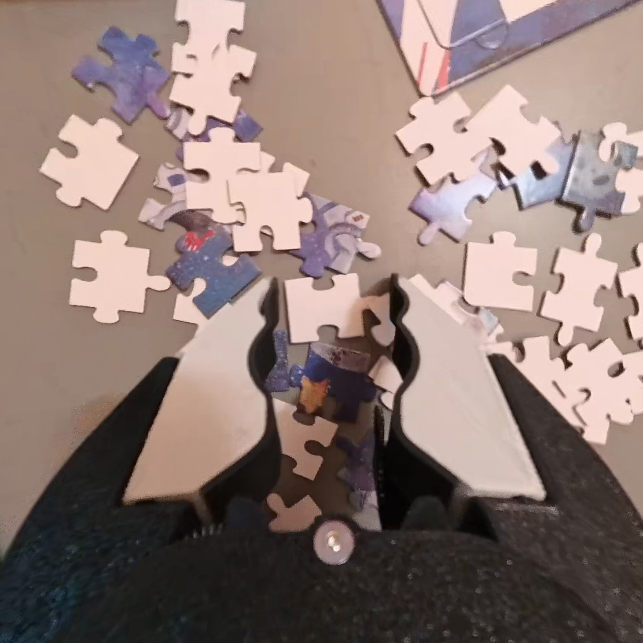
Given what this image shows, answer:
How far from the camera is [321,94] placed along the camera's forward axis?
150 millimetres

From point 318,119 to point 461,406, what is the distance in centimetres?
13.3

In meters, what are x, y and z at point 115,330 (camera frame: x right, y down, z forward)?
(-0.087, 0.003, 0.157)

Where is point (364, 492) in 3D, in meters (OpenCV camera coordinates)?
(0.020, 0.076, 0.159)

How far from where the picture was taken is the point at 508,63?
5.83 inches

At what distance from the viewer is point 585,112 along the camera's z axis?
0.148 meters

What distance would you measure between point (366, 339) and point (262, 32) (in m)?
0.138

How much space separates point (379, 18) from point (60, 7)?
132mm

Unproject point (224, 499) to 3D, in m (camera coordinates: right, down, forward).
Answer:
(-0.017, 0.032, 0.067)

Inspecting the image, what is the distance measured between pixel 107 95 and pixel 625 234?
0.232m

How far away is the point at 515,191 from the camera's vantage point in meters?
0.151

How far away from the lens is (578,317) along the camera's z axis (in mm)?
152

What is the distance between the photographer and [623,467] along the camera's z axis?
0.157 m

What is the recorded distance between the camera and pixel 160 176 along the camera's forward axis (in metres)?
0.153

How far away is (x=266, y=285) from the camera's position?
12.5cm

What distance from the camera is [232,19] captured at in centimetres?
14.8

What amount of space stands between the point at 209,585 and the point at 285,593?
10 millimetres
